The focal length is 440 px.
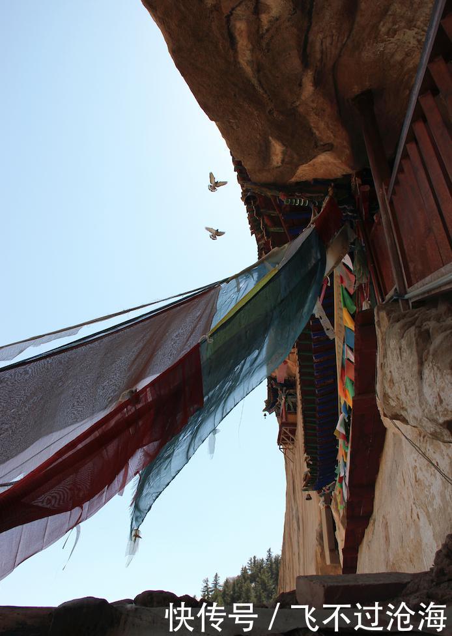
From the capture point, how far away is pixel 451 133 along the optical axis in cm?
179

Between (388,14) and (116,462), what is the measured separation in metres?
3.06

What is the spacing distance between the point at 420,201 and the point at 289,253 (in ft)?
3.22

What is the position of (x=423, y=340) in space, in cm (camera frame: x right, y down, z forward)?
(89, 10, 197)

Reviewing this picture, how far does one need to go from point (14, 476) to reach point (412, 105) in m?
2.56

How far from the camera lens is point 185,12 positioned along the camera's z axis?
2852mm

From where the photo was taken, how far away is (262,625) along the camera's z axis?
5.17 feet

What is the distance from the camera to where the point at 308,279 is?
2.96 metres

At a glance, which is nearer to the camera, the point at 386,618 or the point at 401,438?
the point at 386,618

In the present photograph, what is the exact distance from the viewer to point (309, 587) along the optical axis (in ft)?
6.32

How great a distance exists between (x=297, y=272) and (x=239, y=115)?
1.36 m

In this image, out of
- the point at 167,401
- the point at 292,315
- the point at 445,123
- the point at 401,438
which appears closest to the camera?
the point at 445,123

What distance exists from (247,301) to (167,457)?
3.25ft

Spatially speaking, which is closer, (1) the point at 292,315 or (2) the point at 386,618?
(2) the point at 386,618

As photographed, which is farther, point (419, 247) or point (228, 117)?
point (228, 117)

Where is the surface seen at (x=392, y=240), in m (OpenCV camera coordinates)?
(0.91, -0.42, 2.40)

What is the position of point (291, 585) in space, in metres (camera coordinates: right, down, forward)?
(1.96, 7.99, 13.09)

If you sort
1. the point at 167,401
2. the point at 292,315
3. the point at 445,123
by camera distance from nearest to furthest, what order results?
the point at 445,123
the point at 167,401
the point at 292,315

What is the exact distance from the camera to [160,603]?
1.75m

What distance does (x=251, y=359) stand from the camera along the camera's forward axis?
8.48ft

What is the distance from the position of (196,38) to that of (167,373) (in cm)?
228

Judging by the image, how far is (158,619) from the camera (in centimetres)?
159

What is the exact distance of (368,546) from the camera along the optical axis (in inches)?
201
